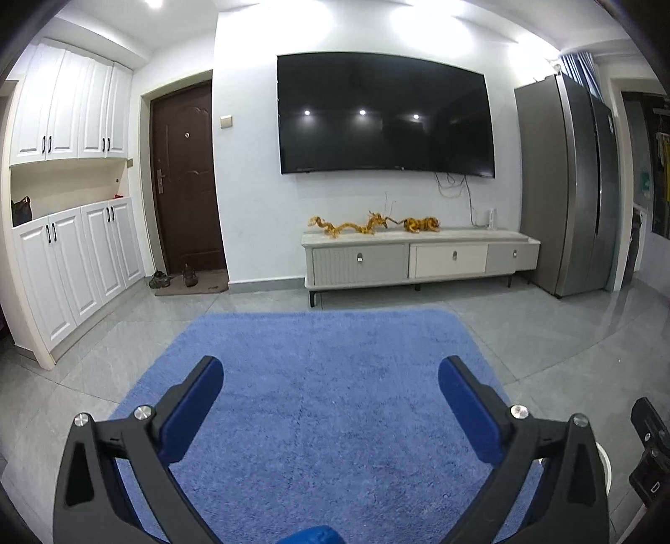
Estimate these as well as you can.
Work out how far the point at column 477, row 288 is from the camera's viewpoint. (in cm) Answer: That's 170.7 centimeters.
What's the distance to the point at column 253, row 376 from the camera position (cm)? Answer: It's about 36.4 centimeters away.
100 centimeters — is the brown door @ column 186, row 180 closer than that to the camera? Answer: No
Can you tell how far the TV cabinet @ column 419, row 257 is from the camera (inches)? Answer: The TV cabinet @ column 419, row 257 sits about 60.4 inches away.
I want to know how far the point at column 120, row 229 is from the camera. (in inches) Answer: It's roughly 67.2 inches from the lens.
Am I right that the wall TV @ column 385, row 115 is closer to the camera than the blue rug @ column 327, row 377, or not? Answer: No
